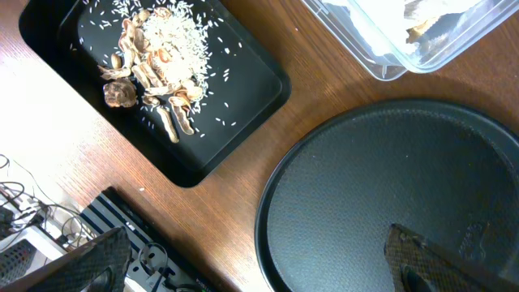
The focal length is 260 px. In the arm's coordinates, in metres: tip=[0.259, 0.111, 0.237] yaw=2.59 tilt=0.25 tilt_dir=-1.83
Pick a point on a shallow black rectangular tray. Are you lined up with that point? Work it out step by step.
Shallow black rectangular tray: pixel (54, 20)
Going straight down, the gripper lands at: (274, 131)
Gap right in the picture ≈ -0.269 m
Gap up in the picture ≈ 0.132 m
Picture right, in the arm's axes = (cos(yaw), sin(yaw)) = (cos(2.59), sin(2.59)) = (-0.852, 0.524)
Picture up, in the arm's axes = (-sin(yaw), cos(yaw)) = (-0.524, -0.852)
Move = gap right * picture right + gap up * picture up = -0.269 * (-0.852, 0.524) + 0.132 * (-0.524, -0.852) = (0.160, -0.253) m
New position = tip + move = (0.259, 0.111) + (0.160, -0.253) = (0.419, -0.142) m
Length of the move = sqrt(0.160^2 + (-0.253)^2) = 0.299 m
Lined up (within 0.02 m)? 0.299 >= 0.02, so no
